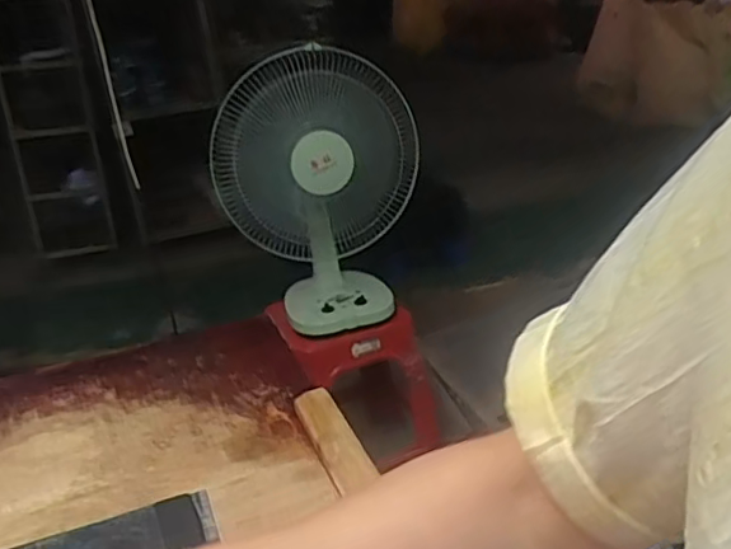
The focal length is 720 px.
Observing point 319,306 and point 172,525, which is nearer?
point 172,525

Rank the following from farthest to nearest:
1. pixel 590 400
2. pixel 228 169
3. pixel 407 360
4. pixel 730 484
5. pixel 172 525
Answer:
pixel 407 360, pixel 228 169, pixel 172 525, pixel 590 400, pixel 730 484

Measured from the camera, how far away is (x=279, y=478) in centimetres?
64.1

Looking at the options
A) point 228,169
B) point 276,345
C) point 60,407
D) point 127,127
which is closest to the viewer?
point 60,407

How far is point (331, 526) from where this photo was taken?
13.31 inches

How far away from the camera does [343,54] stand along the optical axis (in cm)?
136.1

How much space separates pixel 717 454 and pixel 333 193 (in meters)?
1.267

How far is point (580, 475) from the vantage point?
30.7 cm

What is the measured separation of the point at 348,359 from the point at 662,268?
4.377 feet

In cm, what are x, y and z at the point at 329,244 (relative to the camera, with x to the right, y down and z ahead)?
(-7.6, -6.3, 153.3)

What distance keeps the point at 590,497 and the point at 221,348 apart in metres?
0.593

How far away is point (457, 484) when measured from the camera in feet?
1.149

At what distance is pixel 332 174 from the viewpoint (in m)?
1.443

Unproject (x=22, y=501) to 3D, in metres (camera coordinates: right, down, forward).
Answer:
(-0.304, 0.201, 0.631)

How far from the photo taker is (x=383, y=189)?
152.5cm

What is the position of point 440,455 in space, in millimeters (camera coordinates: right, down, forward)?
(38, 92, 367)

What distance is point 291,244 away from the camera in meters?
1.480

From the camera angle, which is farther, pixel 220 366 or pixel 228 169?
pixel 228 169

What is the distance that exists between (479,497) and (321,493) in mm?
294

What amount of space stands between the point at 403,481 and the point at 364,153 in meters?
1.156

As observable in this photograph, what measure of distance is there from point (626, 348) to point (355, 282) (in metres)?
1.448

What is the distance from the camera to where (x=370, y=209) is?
1.517 m
